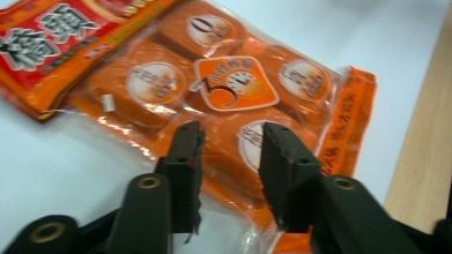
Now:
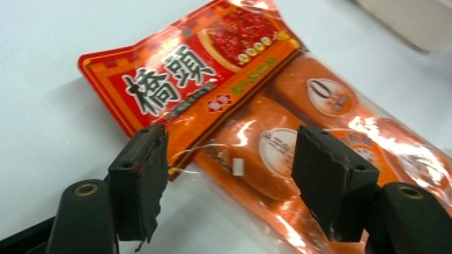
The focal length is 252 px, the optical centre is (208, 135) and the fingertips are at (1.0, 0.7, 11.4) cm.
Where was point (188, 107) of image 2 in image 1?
[67, 59]
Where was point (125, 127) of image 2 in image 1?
out of view
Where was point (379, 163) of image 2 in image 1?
[257, 82]
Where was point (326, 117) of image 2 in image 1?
[204, 48]
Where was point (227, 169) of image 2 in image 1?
[98, 106]
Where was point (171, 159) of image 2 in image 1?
[45, 105]
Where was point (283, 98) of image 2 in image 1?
[163, 38]
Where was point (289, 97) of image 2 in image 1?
[169, 36]
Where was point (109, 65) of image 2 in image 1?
out of view
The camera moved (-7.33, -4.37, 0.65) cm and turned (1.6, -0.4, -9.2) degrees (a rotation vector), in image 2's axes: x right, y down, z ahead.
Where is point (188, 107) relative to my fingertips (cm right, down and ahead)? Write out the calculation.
In image 1: (67, 59)
Lens distortion: small
Corrected for the turn = (67, 59) rotated by (-1.6, 0.4, 9.2) degrees = (84, 46)
Disparity in x = 84 - 188 = -104 px
Pixels from centre = 84 - 208 = -124 px
Depth = (focal length * move right - pixels from centre * move ahead) / disparity = (252 * (-7.33) - (-124) * 0.65) / (-104) = (-1847.16 - (-80.6)) / (-104) = -1766.56 / (-104) = 17.0 cm
Right of the camera = (x - centre x) * depth / focal length = (188 - 208) * 17.0 / 252 = -1.3 cm
Down from the camera = (y - centre y) * depth / focal length = (107 - 135) * 17.0 / 252 = -1.9 cm
Offset = (right, down, depth) - fingertips = (-1.3, -1.9, 17.0) - (1.0, 0.7, 11.4) = (-2.3, -2.6, 5.6) cm
Is that point where the fingertips would close? no
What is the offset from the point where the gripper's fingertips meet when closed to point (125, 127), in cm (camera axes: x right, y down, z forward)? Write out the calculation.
In image 1: out of view, so can't triangulate
Depth: about 14.2 cm
Right of the camera = (x - centre x) * depth / focal length = (125 - 208) * 14.2 / 252 = -4.7 cm
Down from the camera = (y - centre y) * depth / focal length = (127 - 135) * 14.2 / 252 = -0.5 cm
Offset = (right, down, depth) - fingertips = (-4.7, -0.5, 14.2) - (1.0, 0.7, 11.4) = (-5.7, -1.2, 2.8) cm
Is that point where the fingertips would close? no
